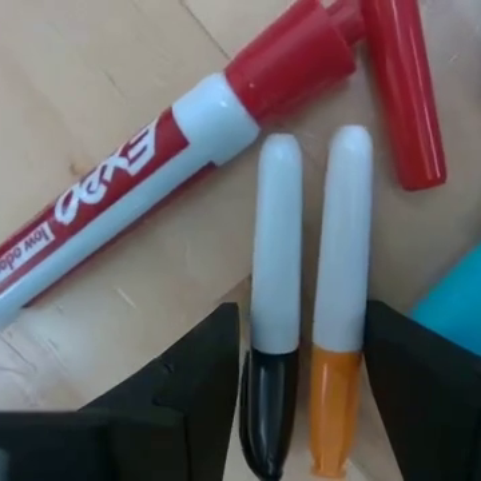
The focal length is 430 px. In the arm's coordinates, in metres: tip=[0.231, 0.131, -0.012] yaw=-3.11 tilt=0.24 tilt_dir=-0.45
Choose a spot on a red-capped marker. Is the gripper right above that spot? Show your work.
Red-capped marker: pixel (413, 132)
Spot straight below the gripper: (300, 316)
Error right in the image ≈ 0.022 m
Error up in the image ≈ 0.044 m
Image right, in the arm's axes = (cos(yaw), sin(yaw)) = (cos(-3.11), sin(-3.11)) = (-1.000, -0.032)
Image up, in the arm's axes = (-sin(yaw), cos(yaw)) = (0.032, -1.000)
Move = error right × image right + error up × image up = 0.022 × (-1.000, -0.032) + 0.044 × (0.032, -1.000) = (-0.021, -0.045) m
Target = tip + move = (0.231, 0.131) + (-0.021, -0.045) = (0.210, 0.086) m
Distance to move = √((-0.021)² + (-0.045)²) = 0.050 m
Lined up (within 0.02 m)? 0.050 ≥ 0.02, so no
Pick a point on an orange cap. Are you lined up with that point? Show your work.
Orange cap: pixel (333, 409)
Spot straight below the gripper: (300, 316)
Error right in the image ≈ 0.009 m
Error up in the image ≈ -0.018 m
Image right, in the arm's axes = (cos(yaw), sin(yaw)) = (cos(-3.11), sin(-3.11)) = (-1.000, -0.032)
Image up, in the arm's axes = (-sin(yaw), cos(yaw)) = (0.032, -1.000)
Move = error right × image right + error up × image up = 0.009 × (-1.000, -0.032) + (-0.018) × (0.032, -1.000) = (-0.010, 0.018) m
Target = tip + move = (0.231, 0.131) + (-0.010, 0.018) = (0.221, 0.149) m
Distance to move = √((-0.010)² + 0.018²) = 0.021 m
Lined up (within 0.02 m)? 0.021 ≥ 0.02, so no
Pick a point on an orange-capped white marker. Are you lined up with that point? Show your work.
Orange-capped white marker: pixel (345, 238)
Spot straight below the gripper: (300, 316)
Error right in the image ≈ 0.010 m
Error up in the image ≈ 0.023 m
Image right, in the arm's axes = (cos(yaw), sin(yaw)) = (cos(-3.11), sin(-3.11)) = (-1.000, -0.032)
Image up, in the arm's axes = (-sin(yaw), cos(yaw)) = (0.032, -1.000)
Move = error right × image right + error up × image up = 0.010 × (-1.000, -0.032) + 0.023 × (0.032, -1.000) = (-0.009, -0.023) m
Target = tip + move = (0.231, 0.131) + (-0.009, -0.023) = (0.222, 0.108) m
Distance to move = √((-0.009)² + (-0.023)²) = 0.025 m
Lined up (within 0.02 m)? 0.025 ≥ 0.02, so no
